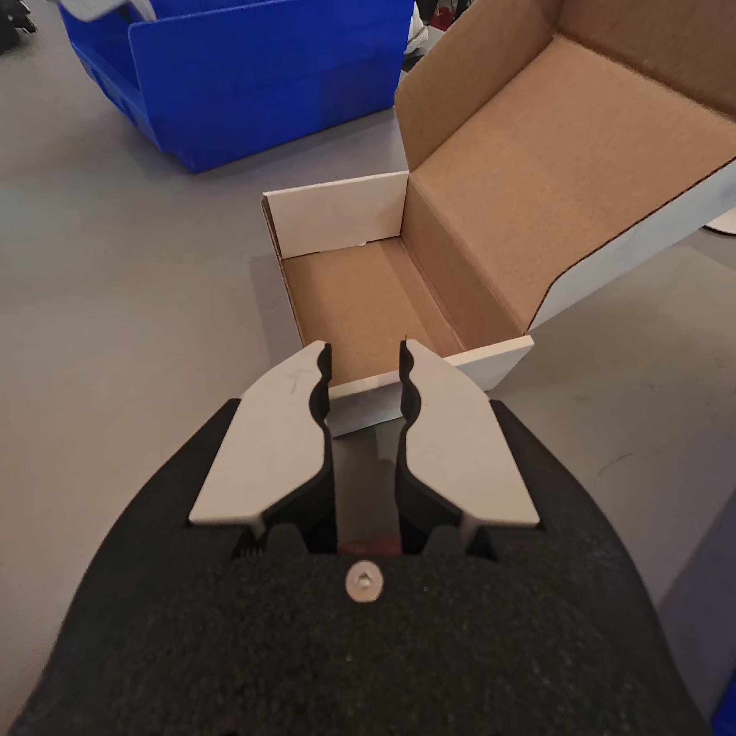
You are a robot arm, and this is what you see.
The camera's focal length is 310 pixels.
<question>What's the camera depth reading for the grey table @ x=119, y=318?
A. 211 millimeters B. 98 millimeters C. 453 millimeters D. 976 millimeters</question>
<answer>A</answer>
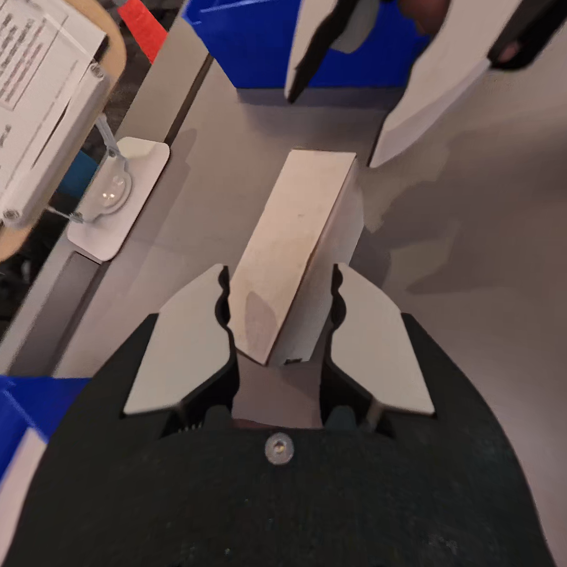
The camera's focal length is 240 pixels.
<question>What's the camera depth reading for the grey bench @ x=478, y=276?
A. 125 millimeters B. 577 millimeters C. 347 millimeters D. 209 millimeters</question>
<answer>D</answer>
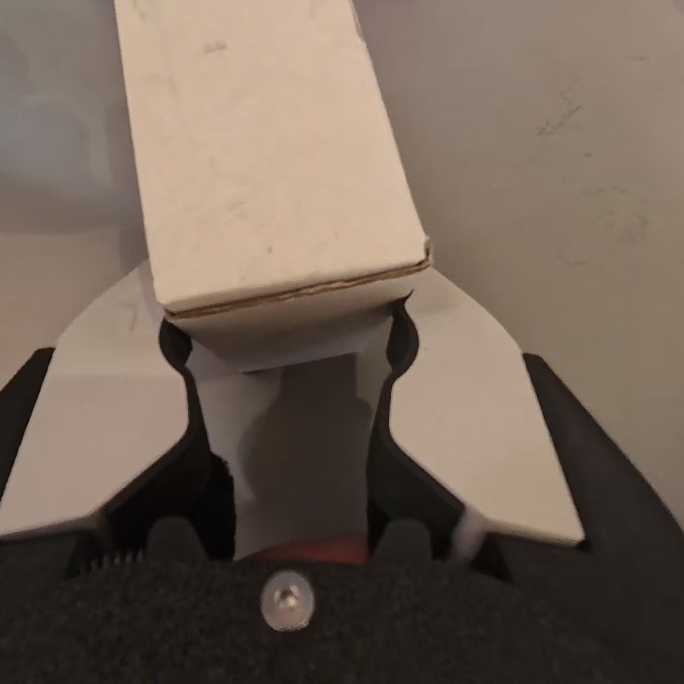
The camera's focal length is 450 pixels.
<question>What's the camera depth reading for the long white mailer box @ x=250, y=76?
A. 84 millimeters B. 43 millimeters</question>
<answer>A</answer>
